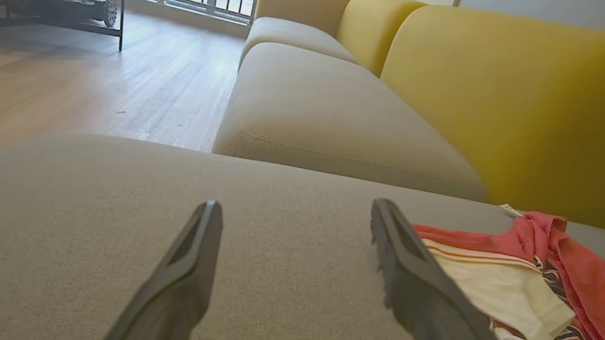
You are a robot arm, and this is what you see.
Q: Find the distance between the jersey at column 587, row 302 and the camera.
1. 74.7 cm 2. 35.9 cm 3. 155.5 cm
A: 2.
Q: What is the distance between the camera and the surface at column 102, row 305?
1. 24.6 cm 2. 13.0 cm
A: 1.
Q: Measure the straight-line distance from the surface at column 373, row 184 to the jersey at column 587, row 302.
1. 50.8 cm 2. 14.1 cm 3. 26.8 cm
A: 3.
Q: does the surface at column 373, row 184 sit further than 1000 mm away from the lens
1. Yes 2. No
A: 2.
